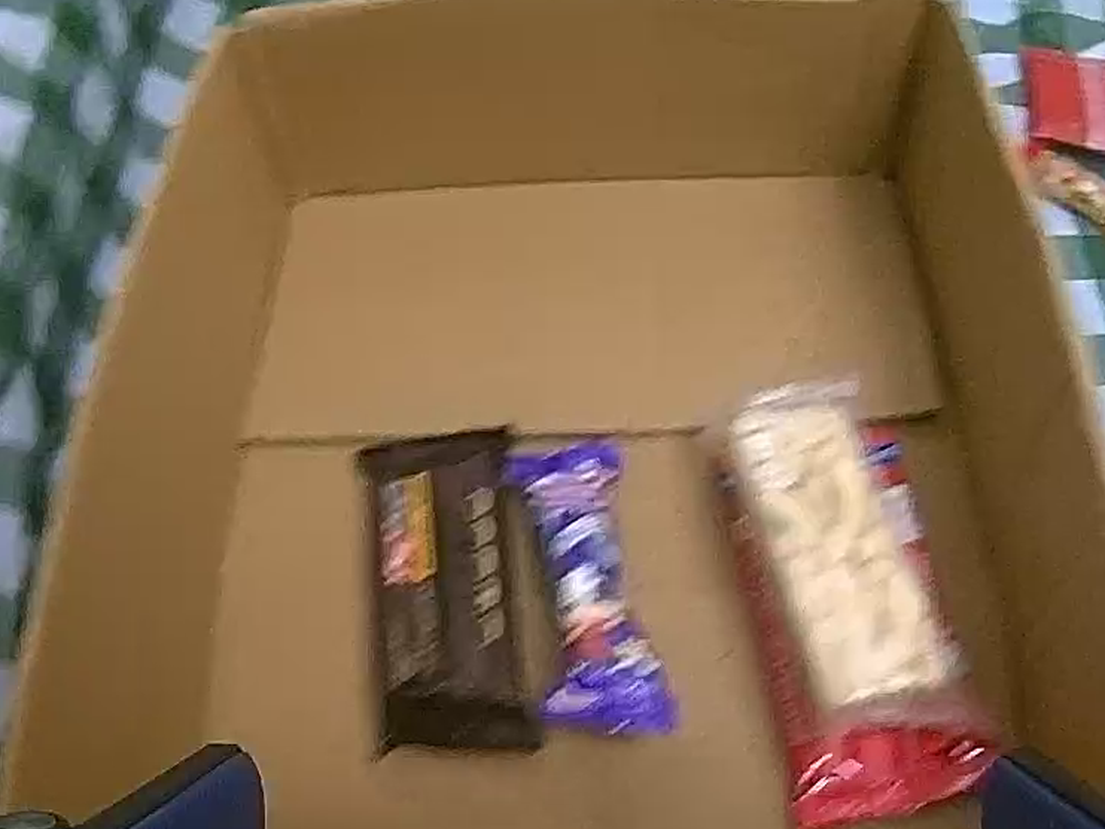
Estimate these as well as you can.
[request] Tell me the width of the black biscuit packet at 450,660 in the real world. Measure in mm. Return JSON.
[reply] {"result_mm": 44}
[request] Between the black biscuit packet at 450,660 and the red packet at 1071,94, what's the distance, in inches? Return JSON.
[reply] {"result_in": 16.0}
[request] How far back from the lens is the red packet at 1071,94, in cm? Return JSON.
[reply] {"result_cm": 49.6}
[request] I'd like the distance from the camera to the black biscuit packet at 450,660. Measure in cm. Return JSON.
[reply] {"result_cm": 32.9}
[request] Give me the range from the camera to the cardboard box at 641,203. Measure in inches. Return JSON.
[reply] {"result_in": 17.6}
